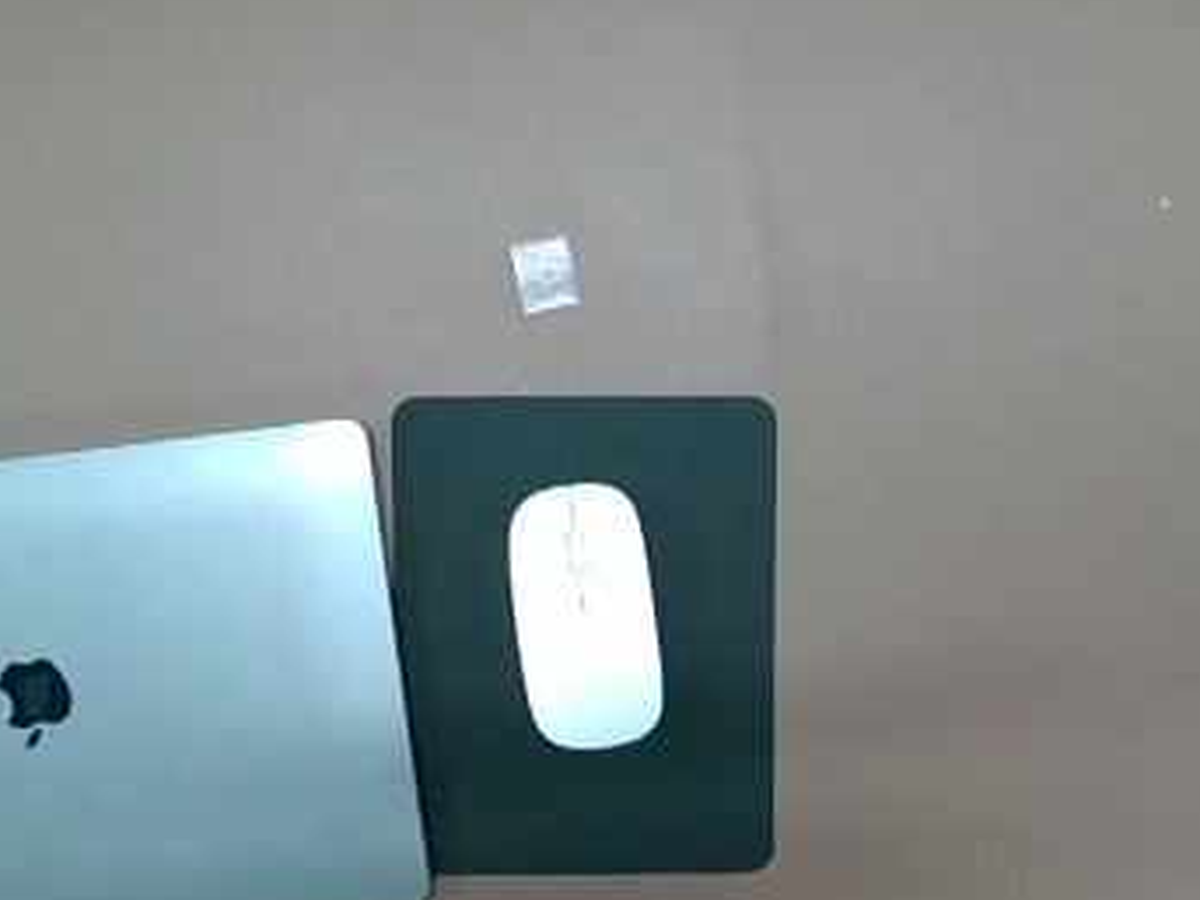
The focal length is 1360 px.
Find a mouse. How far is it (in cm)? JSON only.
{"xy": [582, 586], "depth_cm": 55.7}
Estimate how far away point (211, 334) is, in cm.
56.6
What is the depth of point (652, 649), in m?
0.563
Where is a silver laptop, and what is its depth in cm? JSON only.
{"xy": [22, 705], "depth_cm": 56.5}
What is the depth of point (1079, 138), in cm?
56.7
